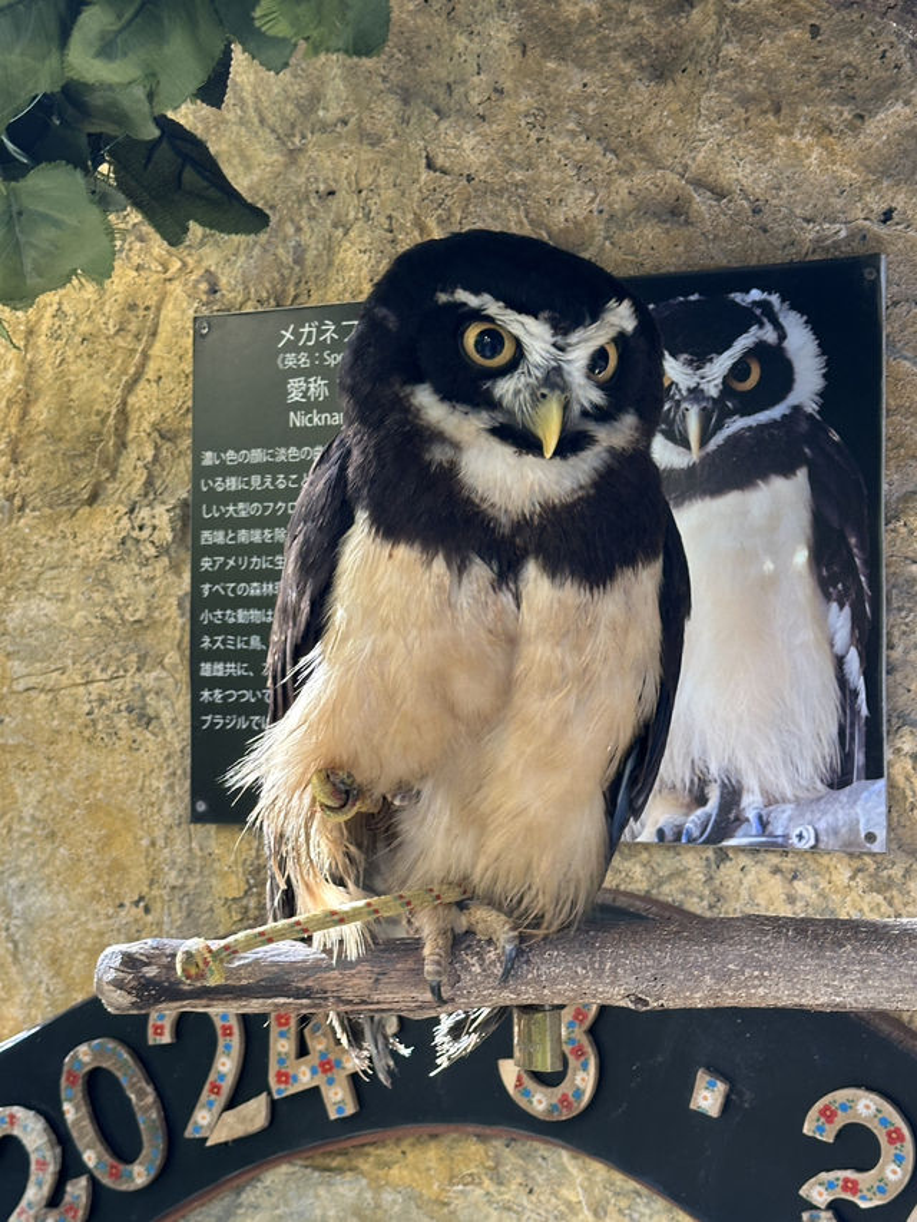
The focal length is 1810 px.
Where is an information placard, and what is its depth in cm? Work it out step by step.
Location: (247, 515)
Opposite edges: (204, 820), (277, 313)
Size in the image = √((277 − 204)² + (820 − 313)²) = 512 px
Physical size ≈ 28.0 cm
Distance = focal length × physical size ÷ size in the image = 1810 × 28.0 ÷ 512 = 99.0 cm
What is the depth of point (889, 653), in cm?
89.9
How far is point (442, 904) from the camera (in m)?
0.643
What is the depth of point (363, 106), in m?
0.995
